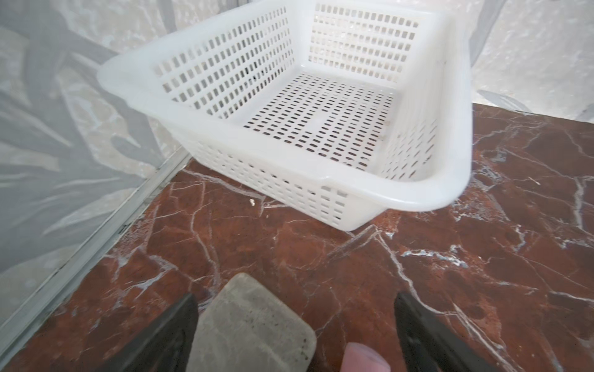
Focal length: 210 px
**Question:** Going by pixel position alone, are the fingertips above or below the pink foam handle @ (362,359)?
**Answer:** above

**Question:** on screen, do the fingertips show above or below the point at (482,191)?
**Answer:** below

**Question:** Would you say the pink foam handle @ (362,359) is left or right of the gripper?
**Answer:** right

